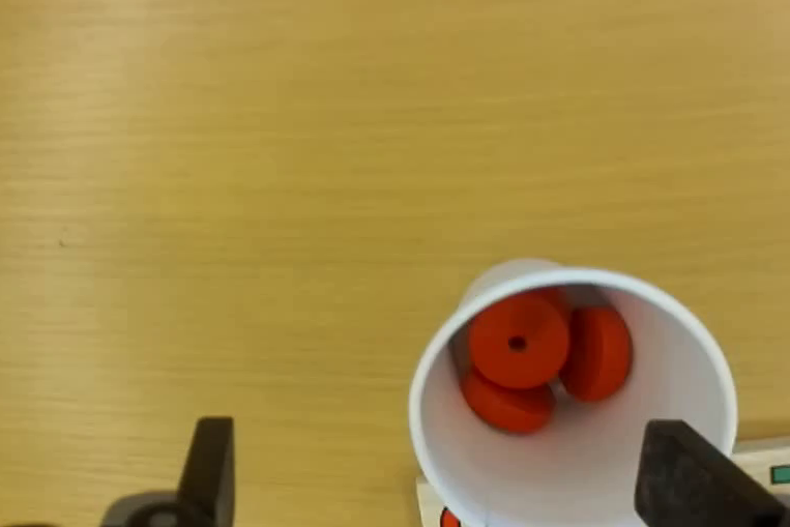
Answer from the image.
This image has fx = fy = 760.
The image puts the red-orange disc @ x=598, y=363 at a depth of 27.3 cm.
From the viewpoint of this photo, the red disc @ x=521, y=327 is 28.6 cm away.
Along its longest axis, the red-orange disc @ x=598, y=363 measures 3.5 cm.
